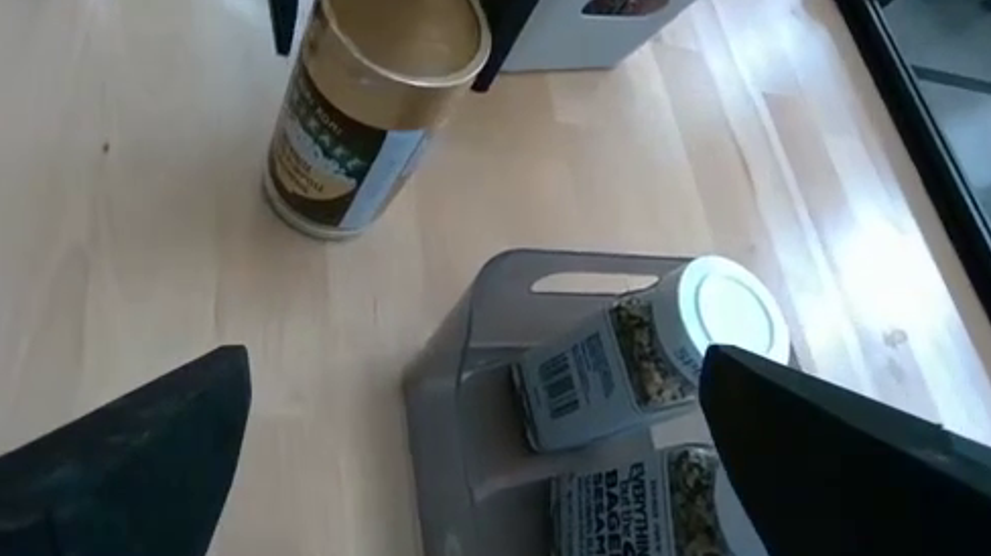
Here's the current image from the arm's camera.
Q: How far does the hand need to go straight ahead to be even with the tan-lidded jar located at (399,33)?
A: 5.3 inches
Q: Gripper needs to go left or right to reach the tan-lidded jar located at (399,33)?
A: left
